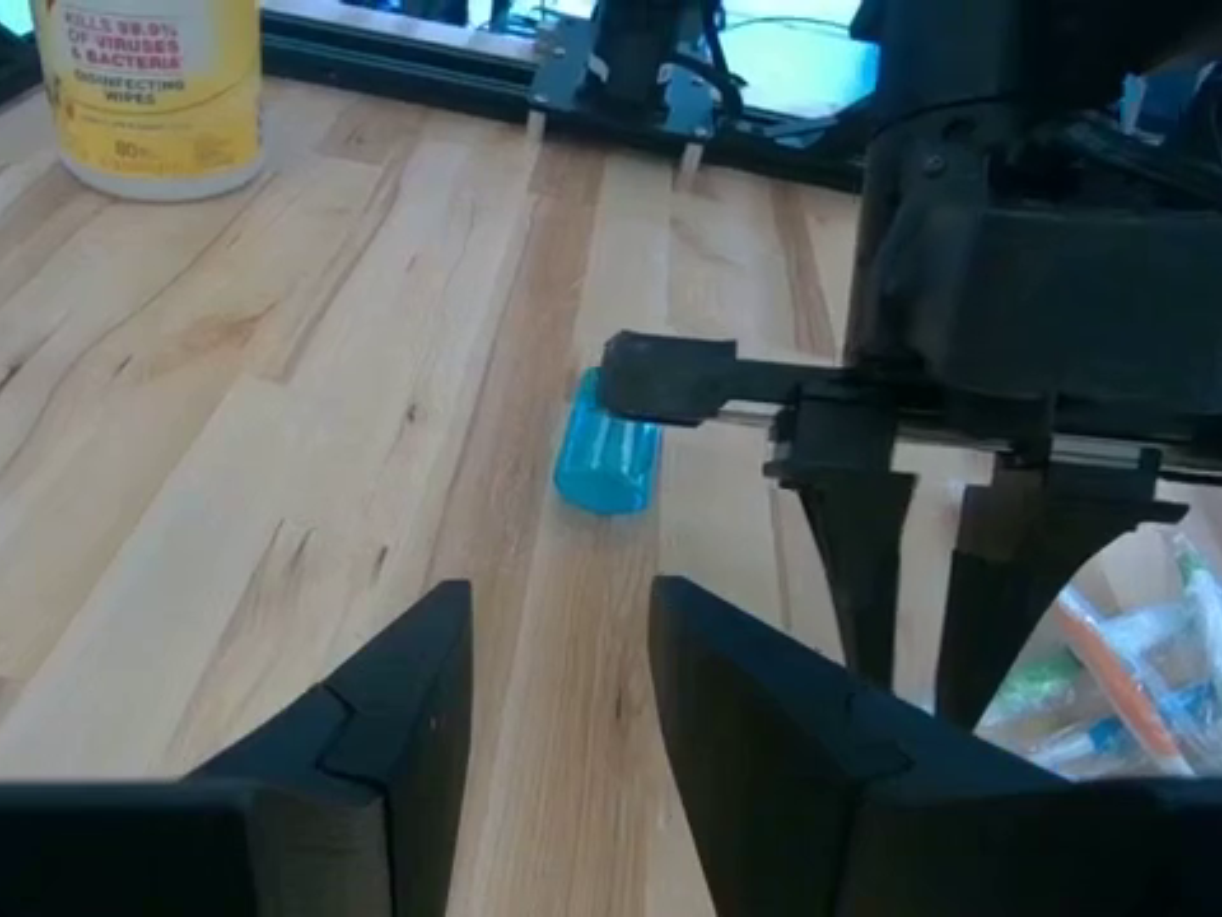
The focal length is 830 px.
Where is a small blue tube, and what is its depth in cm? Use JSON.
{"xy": [604, 459], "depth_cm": 30.1}
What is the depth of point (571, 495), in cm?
30.3
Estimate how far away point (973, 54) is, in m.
0.190
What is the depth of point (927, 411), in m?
0.201
